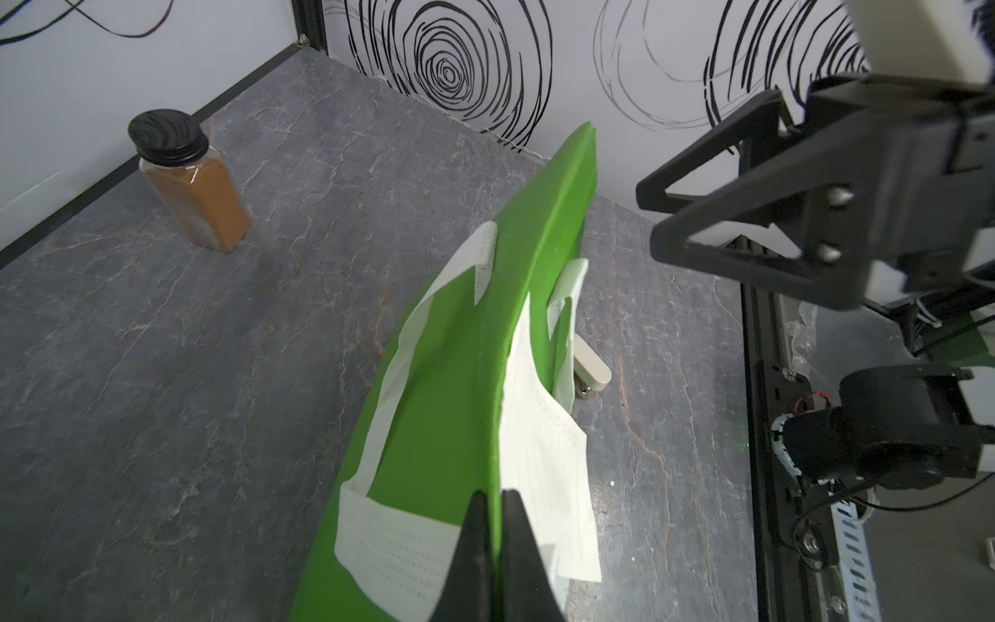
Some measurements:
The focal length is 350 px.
The width of the brown jar @ (181, 165) is 55 millimeters.
The brown jar @ (181, 165) sits 257 millimeters from the camera.
